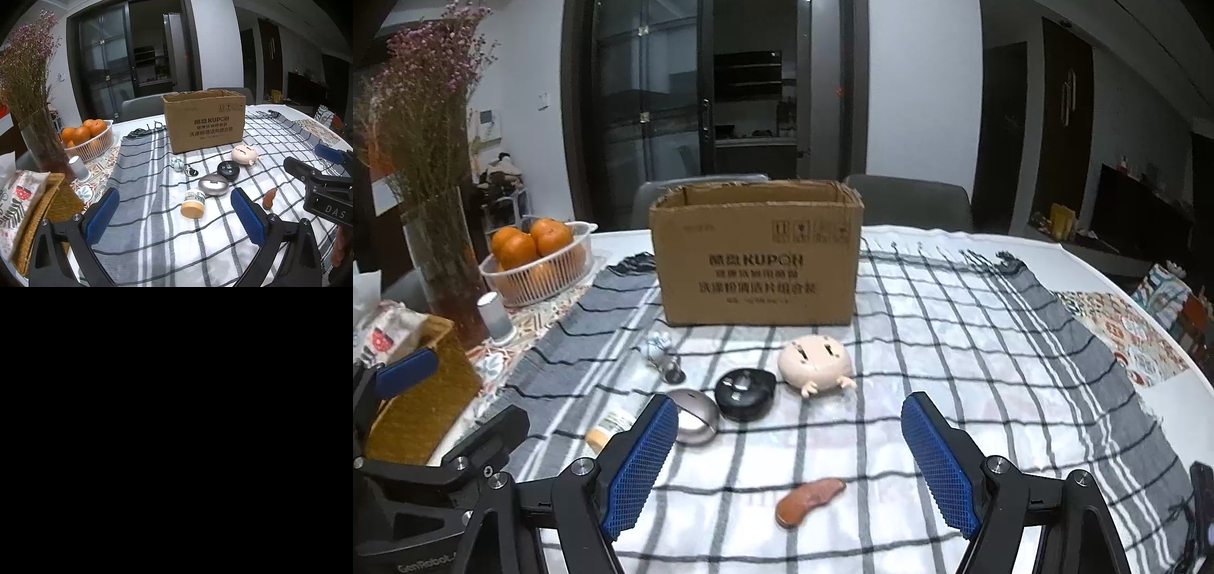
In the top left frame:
the depth at the cardboard box at pixel (204, 123)?
A) 35.3 cm
B) 59.9 cm
C) 101.5 cm
A)

the depth at the small grey cylinder at pixel (78, 165)?
A) 30.8 cm
B) 14.9 cm
A)

the depth at the spot at (195, 107)?
A) 32.7 cm
B) 18.2 cm
C) 5.7 cm
D) 10.1 cm
A)

